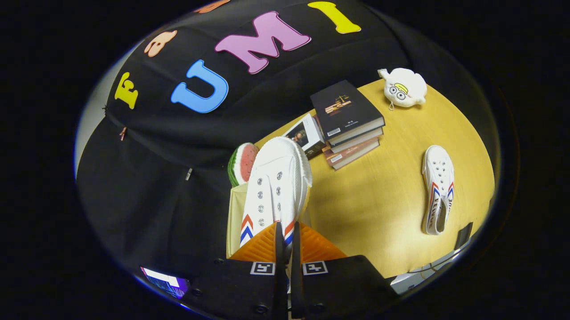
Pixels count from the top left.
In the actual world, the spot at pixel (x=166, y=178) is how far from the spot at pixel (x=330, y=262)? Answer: 50.3 inches
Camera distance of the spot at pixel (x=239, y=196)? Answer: 18.2 inches
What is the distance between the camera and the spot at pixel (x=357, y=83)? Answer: 24.8 inches
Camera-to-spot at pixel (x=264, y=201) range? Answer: 5.9 inches
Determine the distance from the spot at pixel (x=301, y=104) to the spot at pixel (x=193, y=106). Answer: 26.0 inches
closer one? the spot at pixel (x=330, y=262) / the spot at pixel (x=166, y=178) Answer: The spot at pixel (x=330, y=262)
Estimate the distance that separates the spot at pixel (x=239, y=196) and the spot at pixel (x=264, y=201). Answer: 13.8 inches
